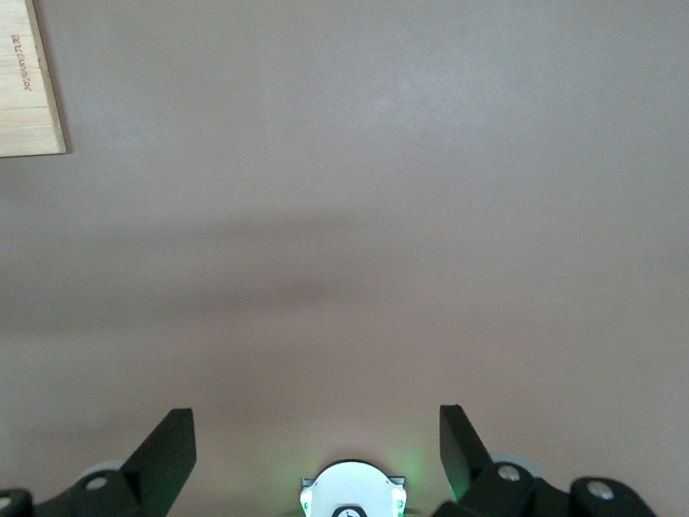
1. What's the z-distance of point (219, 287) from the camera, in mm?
Approximately 661 mm
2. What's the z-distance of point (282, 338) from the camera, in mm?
Approximately 681 mm
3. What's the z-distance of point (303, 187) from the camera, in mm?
Approximately 615 mm
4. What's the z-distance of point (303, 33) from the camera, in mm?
Approximately 559 mm
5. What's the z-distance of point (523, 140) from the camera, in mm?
Approximately 587 mm
